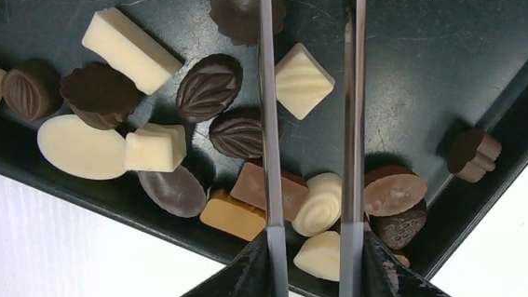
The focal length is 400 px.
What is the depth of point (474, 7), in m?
0.190
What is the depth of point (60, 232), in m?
0.219
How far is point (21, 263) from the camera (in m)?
0.224
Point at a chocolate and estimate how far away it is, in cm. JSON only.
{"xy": [209, 87], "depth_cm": 17.9}
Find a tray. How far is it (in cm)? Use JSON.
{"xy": [497, 37], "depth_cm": 19.7}
